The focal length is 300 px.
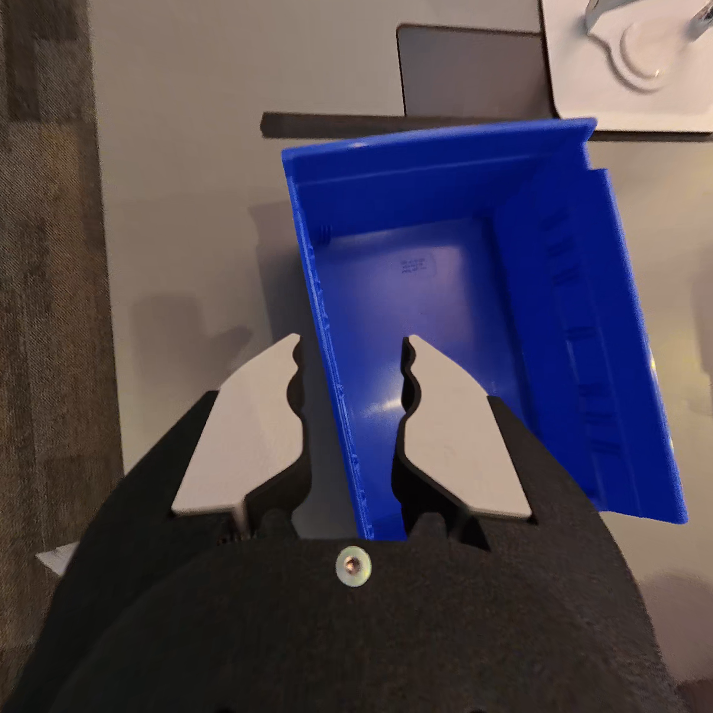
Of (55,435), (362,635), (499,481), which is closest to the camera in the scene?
(362,635)

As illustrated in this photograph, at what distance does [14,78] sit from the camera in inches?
35.30

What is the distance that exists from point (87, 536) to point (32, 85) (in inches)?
59.63

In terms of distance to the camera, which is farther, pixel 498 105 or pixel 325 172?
pixel 498 105

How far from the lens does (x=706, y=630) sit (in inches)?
12.40

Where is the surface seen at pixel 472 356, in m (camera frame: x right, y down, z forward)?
(0.111, 0.000, 0.288)

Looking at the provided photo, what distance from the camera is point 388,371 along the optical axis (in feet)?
0.905

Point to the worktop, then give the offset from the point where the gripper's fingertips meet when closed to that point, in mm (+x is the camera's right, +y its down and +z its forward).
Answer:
(185, 155), offset (-147, -167, 115)

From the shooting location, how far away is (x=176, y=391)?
9.84 inches

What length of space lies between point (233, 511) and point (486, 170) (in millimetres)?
271

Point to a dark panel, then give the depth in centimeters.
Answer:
[471,69], 30.4 centimeters

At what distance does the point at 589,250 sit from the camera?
0.720 ft

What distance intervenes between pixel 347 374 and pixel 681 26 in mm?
538

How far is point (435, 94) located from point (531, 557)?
38.6 cm

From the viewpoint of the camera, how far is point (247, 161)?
0.267 meters

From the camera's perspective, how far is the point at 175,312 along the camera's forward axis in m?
0.252

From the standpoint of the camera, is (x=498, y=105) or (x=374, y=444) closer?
(x=374, y=444)

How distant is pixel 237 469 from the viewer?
69 millimetres

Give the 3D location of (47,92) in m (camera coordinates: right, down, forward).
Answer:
(-0.937, -0.801, 0.907)
